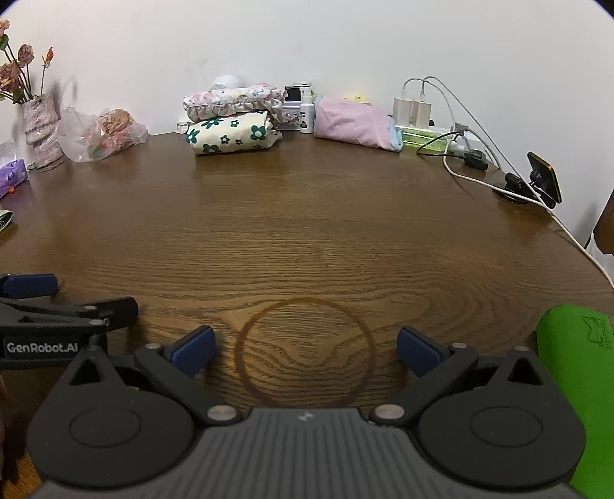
Checking: how far is the stand at x=537, y=180 from my camera right now (centimetres)? A rough figure will do.
30
What's the camera-distance offset of the point at x=475, y=110 beyond the point at x=429, y=274 (centimetres)? A rough figure will do.
33
Find the distance between the point at x=306, y=182 and the camera. Measure in centimetres. A rough figure will do.
33
quick check: the point at x=151, y=364 or the point at x=406, y=67 closer to cam?
point at x=151, y=364
Which is at less depth: the point at x=172, y=98 or the point at x=350, y=271?
point at x=350, y=271
Estimate the real-world distance between the point at x=151, y=364 and the stand at x=537, y=180. Measure in centimetres. A rough figure will do.
47
How far is the point at x=306, y=182 away from the point at x=475, y=110 (centimetres)? A rough figure will do.
52
Distance from the point at x=172, y=98 to the point at x=350, y=271 (centimetres)? A rough figure will do.
68
